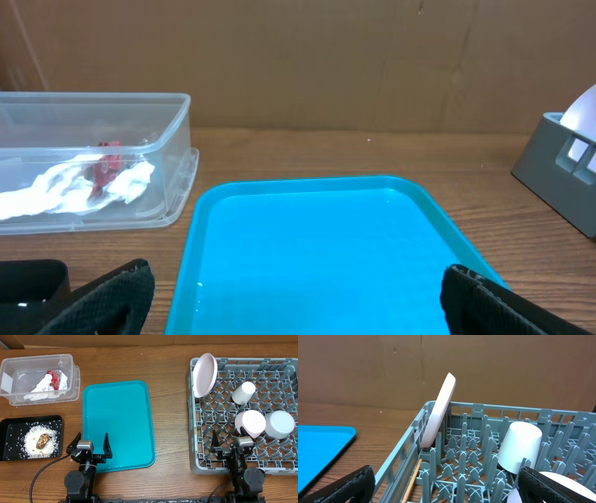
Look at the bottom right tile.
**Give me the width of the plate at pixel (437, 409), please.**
Around 0.9 inches

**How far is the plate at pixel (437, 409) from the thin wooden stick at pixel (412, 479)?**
Around 5.6 inches

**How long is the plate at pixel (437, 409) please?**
Around 6.1 inches

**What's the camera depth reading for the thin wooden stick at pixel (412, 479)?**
Around 11.2 inches

